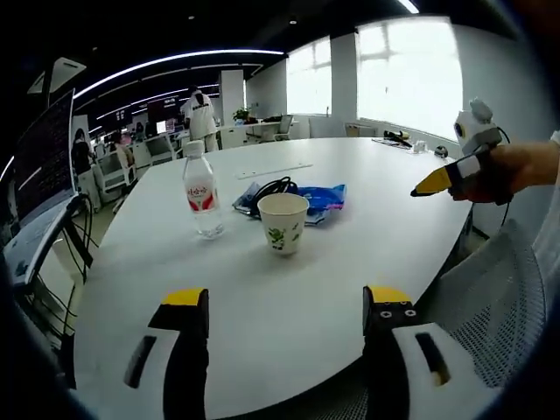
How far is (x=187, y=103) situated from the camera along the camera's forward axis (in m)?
2.17

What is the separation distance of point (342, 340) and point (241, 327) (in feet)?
0.38

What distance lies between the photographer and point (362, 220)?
0.36 m

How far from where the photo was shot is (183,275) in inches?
9.56

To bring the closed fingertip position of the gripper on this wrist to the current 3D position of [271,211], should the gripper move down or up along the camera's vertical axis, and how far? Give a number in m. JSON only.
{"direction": "up", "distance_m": 0.045}

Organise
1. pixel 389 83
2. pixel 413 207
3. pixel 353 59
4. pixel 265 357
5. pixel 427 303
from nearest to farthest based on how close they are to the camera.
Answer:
pixel 265 357 → pixel 427 303 → pixel 413 207 → pixel 389 83 → pixel 353 59

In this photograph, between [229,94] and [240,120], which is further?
[229,94]

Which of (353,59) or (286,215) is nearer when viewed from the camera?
(286,215)

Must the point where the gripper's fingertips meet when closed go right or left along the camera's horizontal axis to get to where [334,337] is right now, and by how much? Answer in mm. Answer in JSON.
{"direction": "right", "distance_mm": 58}

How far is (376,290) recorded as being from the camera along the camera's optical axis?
93 mm

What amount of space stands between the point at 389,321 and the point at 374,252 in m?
0.24

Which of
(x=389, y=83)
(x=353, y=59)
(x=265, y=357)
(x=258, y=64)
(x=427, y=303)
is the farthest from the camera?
(x=258, y=64)

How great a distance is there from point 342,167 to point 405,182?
25.5cm

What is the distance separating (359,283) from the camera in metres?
0.23

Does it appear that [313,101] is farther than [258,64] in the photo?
No

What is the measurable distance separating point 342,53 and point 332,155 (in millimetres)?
3026

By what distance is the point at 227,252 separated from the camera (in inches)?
11.55

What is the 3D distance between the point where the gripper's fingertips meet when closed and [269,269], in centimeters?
14.6

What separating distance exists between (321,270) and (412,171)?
0.74 meters

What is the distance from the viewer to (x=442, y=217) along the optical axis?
0.36 meters

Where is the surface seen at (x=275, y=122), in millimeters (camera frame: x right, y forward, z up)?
(-206, 3403, 1715)

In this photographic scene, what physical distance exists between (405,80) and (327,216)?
2738mm

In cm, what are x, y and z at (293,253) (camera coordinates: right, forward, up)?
(1.3, 29.1, -7.3)

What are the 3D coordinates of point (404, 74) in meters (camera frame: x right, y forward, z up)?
(1.672, 1.660, 1.869)

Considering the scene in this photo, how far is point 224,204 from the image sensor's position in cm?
44.3

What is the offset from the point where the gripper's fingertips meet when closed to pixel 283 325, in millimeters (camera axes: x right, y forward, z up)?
(0, 58, -85)

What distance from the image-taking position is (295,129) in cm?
359.6
